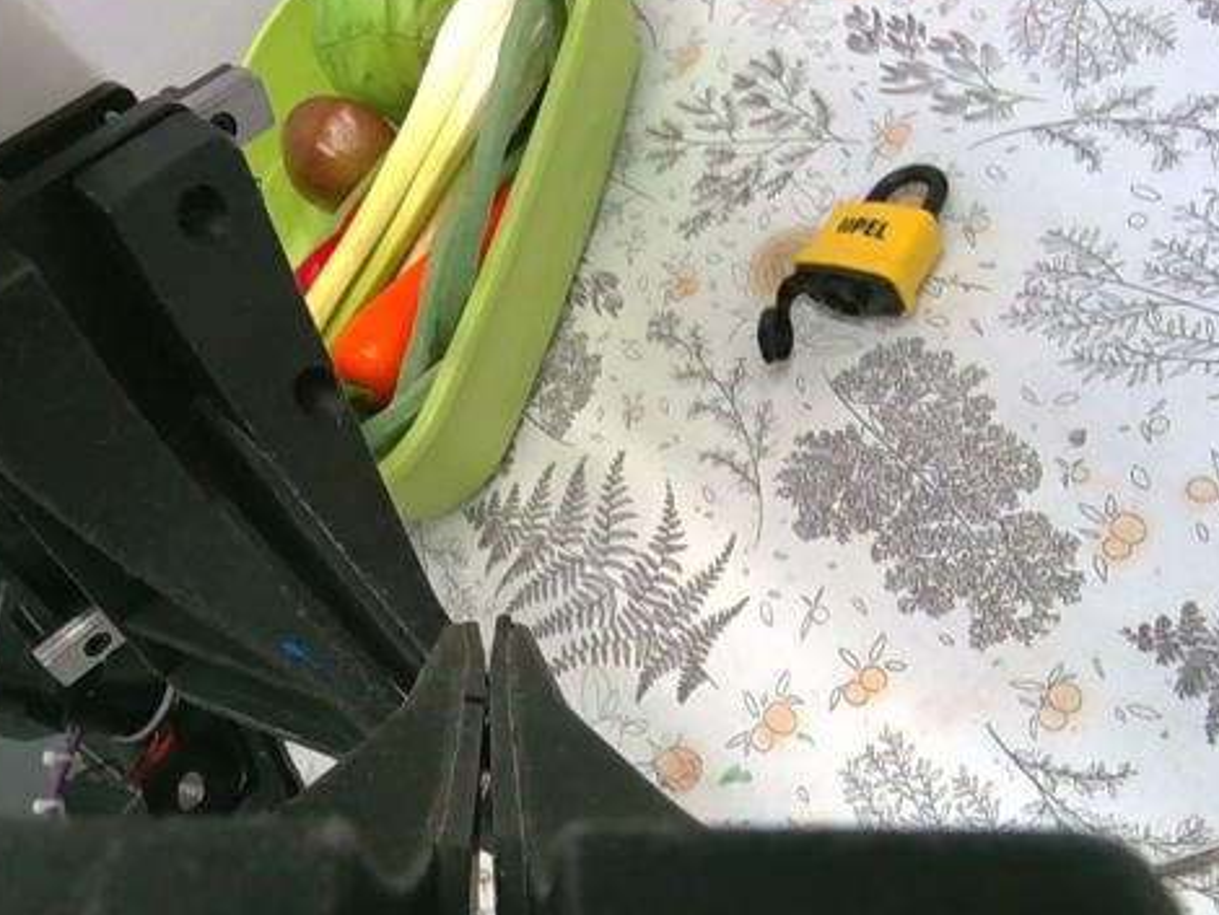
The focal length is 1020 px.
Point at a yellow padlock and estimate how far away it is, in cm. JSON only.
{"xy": [870, 257], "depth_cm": 38.8}
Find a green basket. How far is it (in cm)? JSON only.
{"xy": [553, 167], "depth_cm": 46.0}
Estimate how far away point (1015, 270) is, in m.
0.385
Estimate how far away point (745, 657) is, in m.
0.392
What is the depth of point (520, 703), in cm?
10.8
